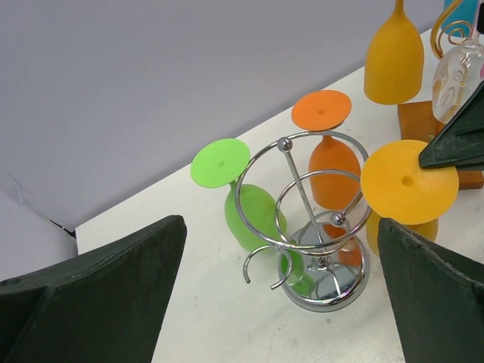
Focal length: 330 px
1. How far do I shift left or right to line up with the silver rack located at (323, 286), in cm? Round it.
5 to the right
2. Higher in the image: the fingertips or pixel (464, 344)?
the fingertips
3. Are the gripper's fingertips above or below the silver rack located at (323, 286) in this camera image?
above
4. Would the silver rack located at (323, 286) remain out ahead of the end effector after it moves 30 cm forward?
no
